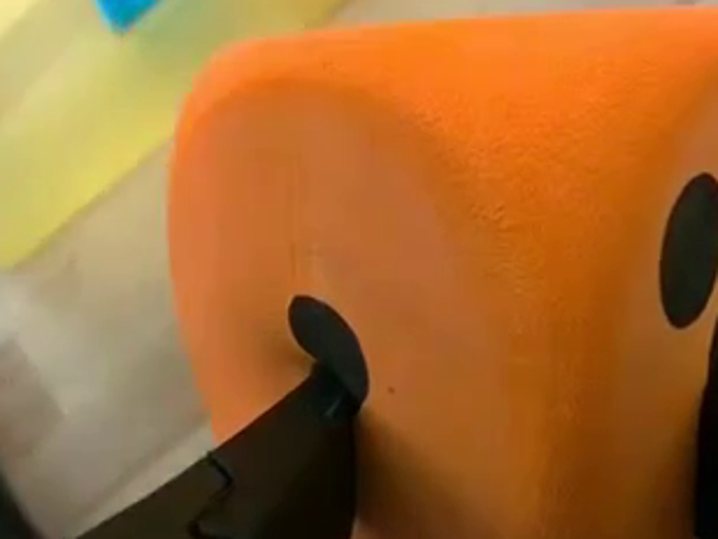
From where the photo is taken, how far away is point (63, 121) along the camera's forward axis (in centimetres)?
22.8

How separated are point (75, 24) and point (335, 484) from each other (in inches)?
10.09

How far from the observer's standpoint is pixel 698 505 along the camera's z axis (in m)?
0.088

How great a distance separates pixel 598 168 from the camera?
0.072 meters

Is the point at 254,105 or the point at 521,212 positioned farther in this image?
the point at 254,105

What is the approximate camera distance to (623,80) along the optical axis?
7.6 centimetres

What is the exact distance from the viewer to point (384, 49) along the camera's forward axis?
0.087 metres

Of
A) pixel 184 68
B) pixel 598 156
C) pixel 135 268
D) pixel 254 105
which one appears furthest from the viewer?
pixel 135 268

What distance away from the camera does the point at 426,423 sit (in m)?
0.084

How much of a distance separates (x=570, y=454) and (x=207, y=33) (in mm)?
191

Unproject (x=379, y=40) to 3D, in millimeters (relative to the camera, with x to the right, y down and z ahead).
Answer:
(3, -27, 89)

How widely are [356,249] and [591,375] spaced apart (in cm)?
2.9

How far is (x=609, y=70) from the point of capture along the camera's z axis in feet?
0.252

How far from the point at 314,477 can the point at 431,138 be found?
3.8 cm

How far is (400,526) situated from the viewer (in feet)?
0.296

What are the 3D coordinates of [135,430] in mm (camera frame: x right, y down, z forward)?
(-79, 58, 280)

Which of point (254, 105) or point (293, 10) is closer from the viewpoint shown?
point (254, 105)

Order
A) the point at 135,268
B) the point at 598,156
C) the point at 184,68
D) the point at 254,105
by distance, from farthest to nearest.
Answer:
the point at 135,268, the point at 184,68, the point at 254,105, the point at 598,156

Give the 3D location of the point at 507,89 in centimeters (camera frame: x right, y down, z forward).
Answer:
(1.6, -1.9, 7.7)

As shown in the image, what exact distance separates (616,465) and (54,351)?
0.255 meters

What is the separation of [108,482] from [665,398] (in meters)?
0.244

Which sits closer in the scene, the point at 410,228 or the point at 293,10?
the point at 410,228

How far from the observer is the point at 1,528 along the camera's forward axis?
275 mm
